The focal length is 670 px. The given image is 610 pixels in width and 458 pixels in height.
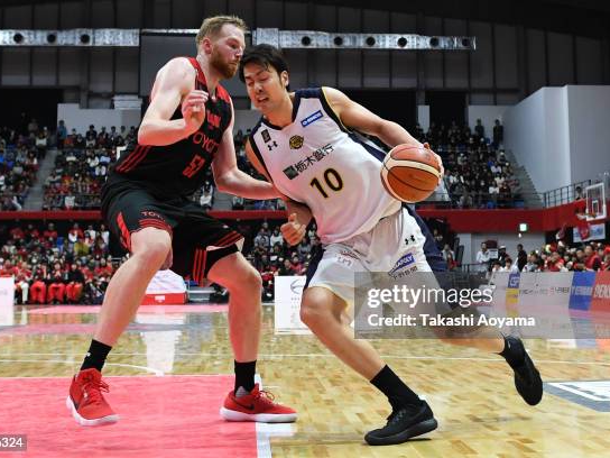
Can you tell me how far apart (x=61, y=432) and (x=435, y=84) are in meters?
31.0

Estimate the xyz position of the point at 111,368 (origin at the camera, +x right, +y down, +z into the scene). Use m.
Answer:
(-1.69, 1.22, 5.81)

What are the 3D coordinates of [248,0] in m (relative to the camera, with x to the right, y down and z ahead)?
(-2.73, -10.99, 32.11)

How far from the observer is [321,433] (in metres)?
3.28

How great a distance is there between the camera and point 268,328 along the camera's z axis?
1051 centimetres

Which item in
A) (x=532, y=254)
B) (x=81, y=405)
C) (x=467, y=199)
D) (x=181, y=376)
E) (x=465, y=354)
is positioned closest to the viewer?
(x=81, y=405)

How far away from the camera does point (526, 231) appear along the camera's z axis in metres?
25.3

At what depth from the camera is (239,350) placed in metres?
3.84

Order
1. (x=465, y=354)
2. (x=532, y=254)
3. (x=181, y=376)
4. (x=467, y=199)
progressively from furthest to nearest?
(x=467, y=199)
(x=532, y=254)
(x=465, y=354)
(x=181, y=376)

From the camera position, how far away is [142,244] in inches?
128

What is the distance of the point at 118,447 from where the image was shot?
290 cm

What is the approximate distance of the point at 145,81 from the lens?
97.4ft

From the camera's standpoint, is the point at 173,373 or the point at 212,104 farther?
the point at 173,373

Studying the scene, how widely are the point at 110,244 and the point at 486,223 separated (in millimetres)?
13520

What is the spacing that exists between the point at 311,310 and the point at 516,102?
104ft

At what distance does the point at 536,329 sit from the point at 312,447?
8.14 m

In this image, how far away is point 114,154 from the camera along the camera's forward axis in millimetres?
27779

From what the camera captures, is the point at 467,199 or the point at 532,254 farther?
the point at 467,199

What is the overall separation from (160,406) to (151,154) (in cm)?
147

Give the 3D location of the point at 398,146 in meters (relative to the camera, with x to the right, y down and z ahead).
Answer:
(0.45, -0.40, 3.23)

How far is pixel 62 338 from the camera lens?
896 cm

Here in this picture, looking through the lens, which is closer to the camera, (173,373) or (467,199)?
(173,373)

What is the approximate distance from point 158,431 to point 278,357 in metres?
3.39
